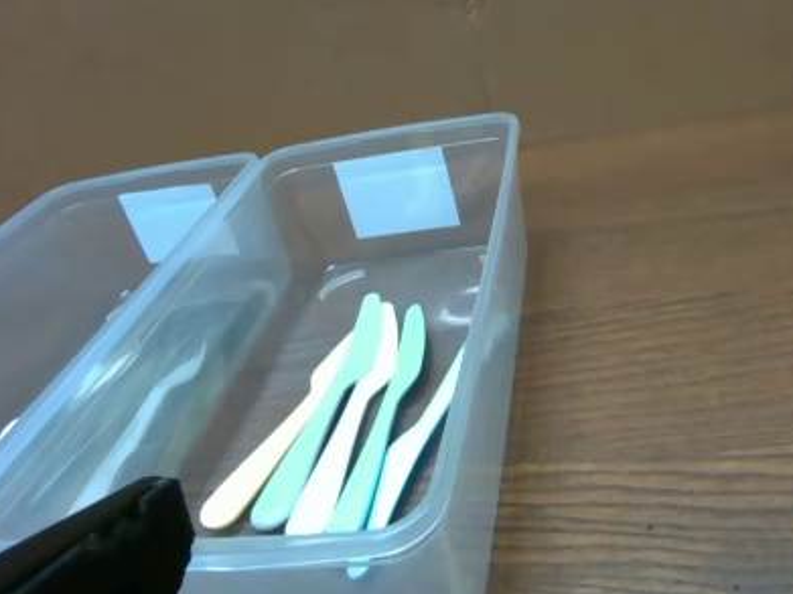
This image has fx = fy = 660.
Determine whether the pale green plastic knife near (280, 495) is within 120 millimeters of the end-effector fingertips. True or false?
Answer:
False
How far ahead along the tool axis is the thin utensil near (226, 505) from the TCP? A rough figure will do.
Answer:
Close to 179 millimeters.
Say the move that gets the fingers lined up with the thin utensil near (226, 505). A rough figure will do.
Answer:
Roughly 137 millimeters to the left and 179 millimeters down.
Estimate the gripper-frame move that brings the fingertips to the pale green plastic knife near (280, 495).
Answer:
In the gripper's frame, the offset from the fingertips to the pale green plastic knife near (280, 495) is 108 millimeters to the left, 172 millimeters down and 179 millimeters forward.
